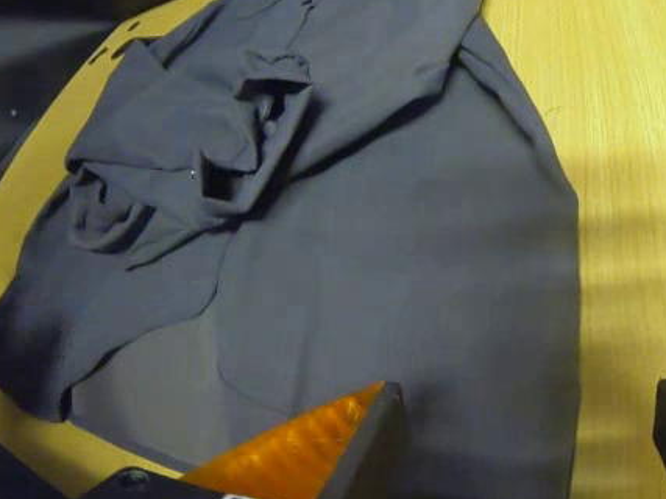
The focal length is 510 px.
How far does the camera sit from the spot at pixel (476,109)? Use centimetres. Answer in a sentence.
From where the picture was taken, the spot at pixel (476,109) is about 28.0 centimetres away.
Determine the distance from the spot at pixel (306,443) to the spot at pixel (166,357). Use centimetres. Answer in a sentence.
The actual distance between the spot at pixel (306,443) and the spot at pixel (166,357) is close to 19.9 centimetres.
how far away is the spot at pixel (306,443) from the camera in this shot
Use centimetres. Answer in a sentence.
Relative to the camera, the spot at pixel (306,443) sits at a depth of 12.5 centimetres.
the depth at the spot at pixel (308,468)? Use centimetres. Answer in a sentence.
From the look of it, the spot at pixel (308,468) is 11.1 centimetres from the camera.
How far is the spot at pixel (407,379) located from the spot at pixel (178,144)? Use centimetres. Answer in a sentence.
Between the spot at pixel (407,379) and the spot at pixel (178,144), the distance is 23.5 centimetres.
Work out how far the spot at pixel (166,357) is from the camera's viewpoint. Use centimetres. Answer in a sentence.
The z-distance from the camera to the spot at pixel (166,357) is 29.7 centimetres.
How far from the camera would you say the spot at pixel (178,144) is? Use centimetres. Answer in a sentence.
Along the camera's viewing axis, the spot at pixel (178,144) is 33.6 centimetres out.
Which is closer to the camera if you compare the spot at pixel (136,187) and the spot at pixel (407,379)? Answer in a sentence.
From the camera's viewpoint, the closer of the spot at pixel (136,187) and the spot at pixel (407,379) is the spot at pixel (407,379).
